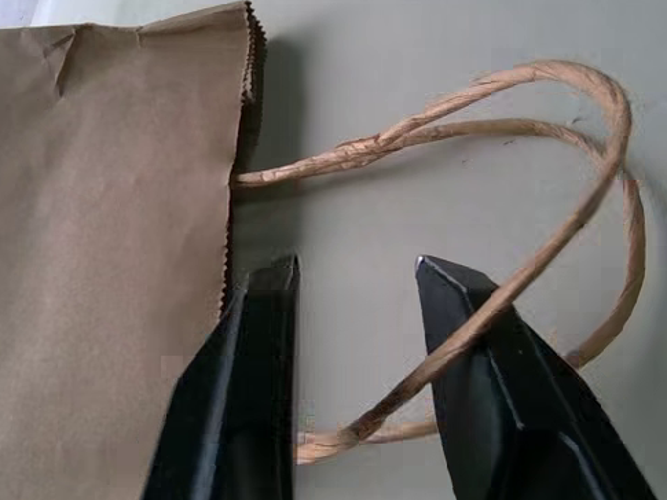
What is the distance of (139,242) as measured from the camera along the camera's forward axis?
14.4 centimetres

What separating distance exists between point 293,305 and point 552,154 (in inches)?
3.22

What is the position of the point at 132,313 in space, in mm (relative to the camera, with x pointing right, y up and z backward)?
(-50, -16, -135)

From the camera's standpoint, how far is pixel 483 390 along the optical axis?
0.070 meters

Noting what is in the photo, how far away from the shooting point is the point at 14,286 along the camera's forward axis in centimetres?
14.9

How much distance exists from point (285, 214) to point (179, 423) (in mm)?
93

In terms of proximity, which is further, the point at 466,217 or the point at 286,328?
the point at 466,217

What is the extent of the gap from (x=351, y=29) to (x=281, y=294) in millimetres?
118

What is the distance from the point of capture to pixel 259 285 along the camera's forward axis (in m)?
0.081

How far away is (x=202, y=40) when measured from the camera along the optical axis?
16.5cm

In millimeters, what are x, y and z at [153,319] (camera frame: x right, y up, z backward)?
(-45, -17, -133)

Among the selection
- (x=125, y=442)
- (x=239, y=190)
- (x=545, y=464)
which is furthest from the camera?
(x=239, y=190)

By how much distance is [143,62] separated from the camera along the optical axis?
170mm

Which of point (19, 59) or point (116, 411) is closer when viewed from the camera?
point (116, 411)

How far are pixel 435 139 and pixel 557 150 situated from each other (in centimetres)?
2.9

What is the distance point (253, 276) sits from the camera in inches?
3.33

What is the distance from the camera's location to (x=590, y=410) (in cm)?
6.5

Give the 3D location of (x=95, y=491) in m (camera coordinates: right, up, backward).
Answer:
(-0.054, -0.055, -0.121)

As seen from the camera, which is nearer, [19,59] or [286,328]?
[286,328]

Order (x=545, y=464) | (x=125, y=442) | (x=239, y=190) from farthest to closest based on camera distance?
(x=239, y=190)
(x=125, y=442)
(x=545, y=464)

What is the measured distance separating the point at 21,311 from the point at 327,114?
0.101 metres

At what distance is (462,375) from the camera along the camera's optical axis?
7.6 centimetres

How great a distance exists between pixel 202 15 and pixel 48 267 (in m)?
0.089
